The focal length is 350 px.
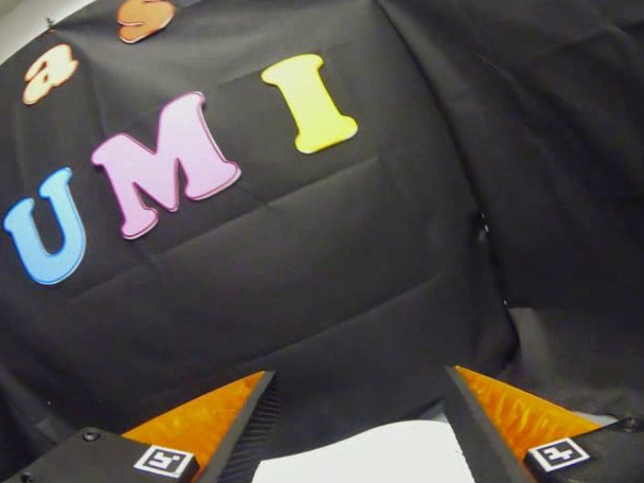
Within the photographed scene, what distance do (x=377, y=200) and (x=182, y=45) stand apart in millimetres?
748

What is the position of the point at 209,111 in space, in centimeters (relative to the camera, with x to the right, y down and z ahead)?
(-28.6, -36.1, 77.0)

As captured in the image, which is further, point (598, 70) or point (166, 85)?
point (166, 85)

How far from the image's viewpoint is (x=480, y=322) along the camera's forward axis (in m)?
0.862

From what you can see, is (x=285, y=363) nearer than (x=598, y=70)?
No

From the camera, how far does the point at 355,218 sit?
0.791 metres

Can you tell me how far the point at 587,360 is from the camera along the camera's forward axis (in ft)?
2.132

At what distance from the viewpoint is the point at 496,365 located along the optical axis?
89.4 centimetres

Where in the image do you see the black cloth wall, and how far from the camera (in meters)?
[607,158], 0.478 meters

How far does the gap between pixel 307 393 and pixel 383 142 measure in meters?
0.734

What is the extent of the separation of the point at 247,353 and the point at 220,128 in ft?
2.011

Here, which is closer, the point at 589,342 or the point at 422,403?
the point at 589,342

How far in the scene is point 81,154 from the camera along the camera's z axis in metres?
0.755

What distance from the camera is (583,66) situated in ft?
1.404

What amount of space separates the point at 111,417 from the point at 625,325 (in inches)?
55.28

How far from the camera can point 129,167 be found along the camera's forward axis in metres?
0.760

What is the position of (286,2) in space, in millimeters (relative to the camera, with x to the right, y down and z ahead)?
(-131, -792, 778)

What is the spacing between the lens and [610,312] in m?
0.582
